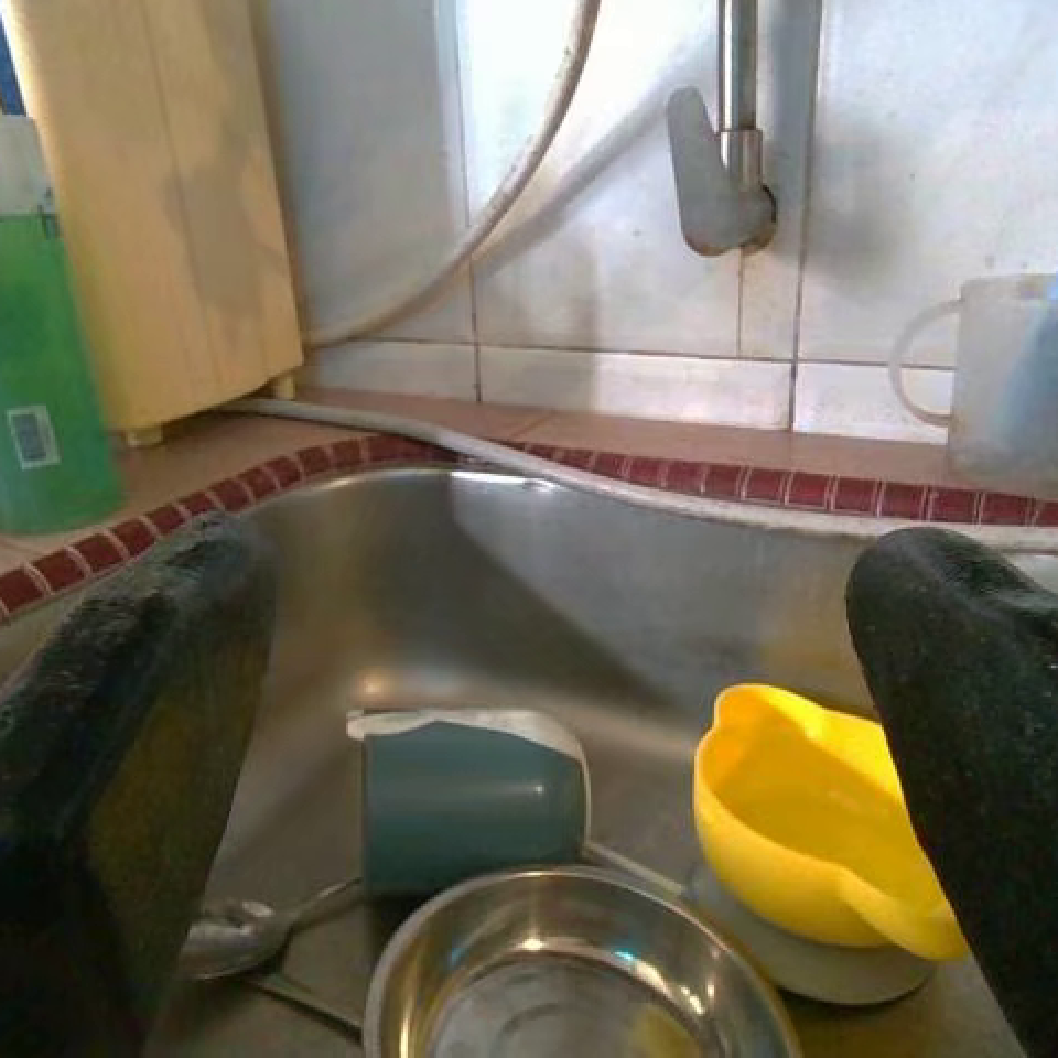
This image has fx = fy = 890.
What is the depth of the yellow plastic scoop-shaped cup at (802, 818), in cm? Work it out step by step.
Real span ≈ 12.3 cm
Endpoints: (750, 684), (853, 949)
Span in pixels = √((853 − 750)² + (949 − 684)²) = 284 px
Distance = focal length × real span / span in pixels = 890 × 12.3 / 284 = 38.5 cm
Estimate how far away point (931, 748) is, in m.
0.084
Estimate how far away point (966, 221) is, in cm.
40.4
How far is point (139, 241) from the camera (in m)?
0.458
